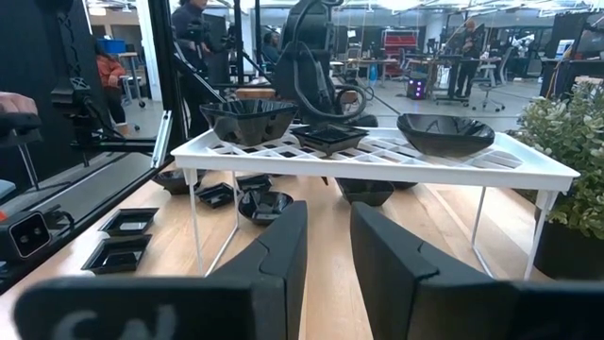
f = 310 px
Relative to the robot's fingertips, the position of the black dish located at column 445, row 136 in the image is higher.
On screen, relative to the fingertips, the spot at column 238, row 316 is lower.
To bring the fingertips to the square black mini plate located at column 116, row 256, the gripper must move 9.4 inches left, 6.8 inches down and 8.5 inches forward.
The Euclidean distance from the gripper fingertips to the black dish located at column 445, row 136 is 8.3 inches.
